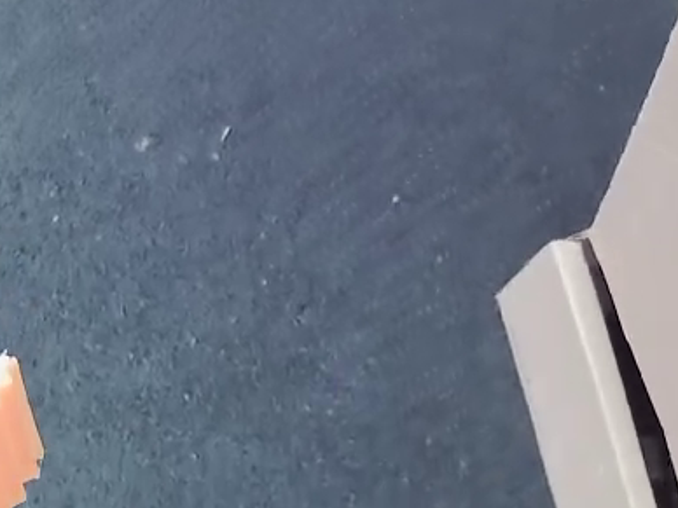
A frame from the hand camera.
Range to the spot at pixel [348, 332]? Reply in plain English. The spot at pixel [348, 332] is at a depth of 28.3 centimetres.
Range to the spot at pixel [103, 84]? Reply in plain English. The spot at pixel [103, 84] is at a depth of 29.8 centimetres.
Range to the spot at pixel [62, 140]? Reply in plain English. The spot at pixel [62, 140] is at a depth of 29.4 centimetres.
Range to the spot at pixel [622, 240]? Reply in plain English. The spot at pixel [622, 240] is at a depth of 18.4 centimetres.
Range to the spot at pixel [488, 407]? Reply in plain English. The spot at pixel [488, 407] is at a depth of 27.9 centimetres.
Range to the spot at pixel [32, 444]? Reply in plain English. The spot at pixel [32, 444] is at a depth of 12.9 centimetres.
